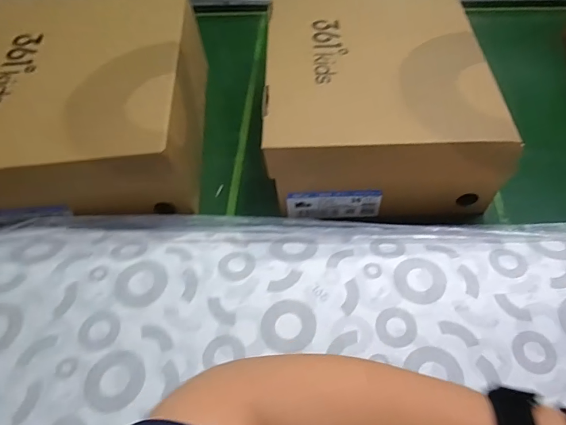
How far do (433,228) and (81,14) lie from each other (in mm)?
495

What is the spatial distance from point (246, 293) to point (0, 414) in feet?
0.69

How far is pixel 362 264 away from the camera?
393mm

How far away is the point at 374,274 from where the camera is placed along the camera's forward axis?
38.4 cm

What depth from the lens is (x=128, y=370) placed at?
35.7 centimetres

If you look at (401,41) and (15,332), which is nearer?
(15,332)

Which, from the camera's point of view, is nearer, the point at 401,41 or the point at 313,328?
the point at 313,328

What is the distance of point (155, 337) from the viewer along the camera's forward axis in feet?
1.22

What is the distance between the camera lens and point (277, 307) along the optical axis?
373mm

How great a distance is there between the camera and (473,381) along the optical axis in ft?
1.04

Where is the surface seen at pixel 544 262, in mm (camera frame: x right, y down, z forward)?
(253, 48, 372)

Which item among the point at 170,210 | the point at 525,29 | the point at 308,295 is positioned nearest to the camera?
the point at 308,295

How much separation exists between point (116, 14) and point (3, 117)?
193 millimetres

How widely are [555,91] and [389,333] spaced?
1.592 feet

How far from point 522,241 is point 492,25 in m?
0.42

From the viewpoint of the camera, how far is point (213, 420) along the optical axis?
189mm

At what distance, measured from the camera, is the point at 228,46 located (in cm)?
71.5

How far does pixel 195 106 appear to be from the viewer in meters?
0.55

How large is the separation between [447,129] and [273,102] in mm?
178

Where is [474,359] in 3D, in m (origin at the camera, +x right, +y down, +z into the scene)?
(0.161, 0.123, 0.327)

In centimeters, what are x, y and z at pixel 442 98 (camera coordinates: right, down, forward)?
(16.8, -11.9, 42.0)

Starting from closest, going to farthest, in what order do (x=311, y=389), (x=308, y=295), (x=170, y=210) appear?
1. (x=311, y=389)
2. (x=308, y=295)
3. (x=170, y=210)

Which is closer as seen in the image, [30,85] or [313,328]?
[313,328]
